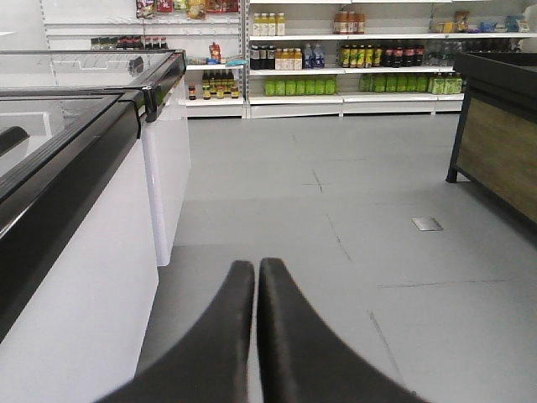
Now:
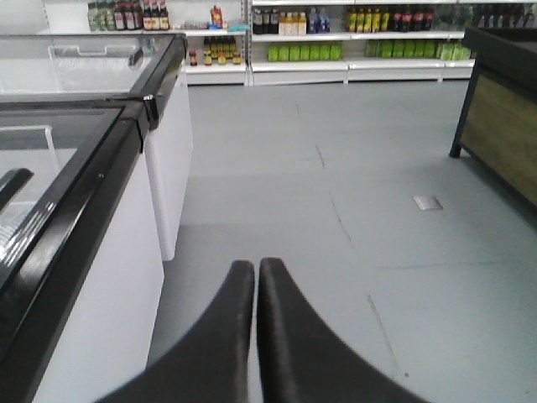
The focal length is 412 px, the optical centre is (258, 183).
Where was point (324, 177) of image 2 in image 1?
[321, 199]
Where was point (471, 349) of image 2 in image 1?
[480, 363]
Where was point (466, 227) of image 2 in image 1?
[467, 246]
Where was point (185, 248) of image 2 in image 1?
[179, 265]
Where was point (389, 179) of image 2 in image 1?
[387, 201]
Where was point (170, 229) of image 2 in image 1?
[166, 233]
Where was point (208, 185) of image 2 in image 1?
[205, 207]
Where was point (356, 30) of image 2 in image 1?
[349, 66]
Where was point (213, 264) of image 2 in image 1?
[209, 281]
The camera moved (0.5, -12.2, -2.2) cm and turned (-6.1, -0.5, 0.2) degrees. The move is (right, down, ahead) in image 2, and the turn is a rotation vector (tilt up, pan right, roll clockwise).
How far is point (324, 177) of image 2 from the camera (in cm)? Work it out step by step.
In image 1: (321, 199)
Lens distortion: small
Without the rotation = (321, 199) rotated by (6.1, 0.5, -0.2) degrees = (325, 155)
Disparity in y = 155 - 177 = -22 px
Pixels from centre = 155 - 183 = -28 px
Depth = (focal length * move down - pixels from centre * move ahead) / disparity = (412 * (-12.2) - (-28) * (-2.2)) / (-22) = (-5026.4 - 61.6) / (-22) = -5088 / (-22) = 231.3 cm
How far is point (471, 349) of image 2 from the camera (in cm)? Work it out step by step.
In image 1: (480, 363)
Lens distortion: small
Without the rotation = (480, 363) rotated by (6.1, 0.5, -0.2) degrees = (476, 313)
Disparity in y = 313 - 349 = -36 px
Pixels from centre = 313 - 183 = 130 px
Depth = (focal length * move down - pixels from centre * move ahead) / disparity = (412 * (-12.2) - 130 * (-2.2)) / (-36) = (-5026.4 - (-286)) / (-36) = -4740.4 / (-36) = 131.7 cm
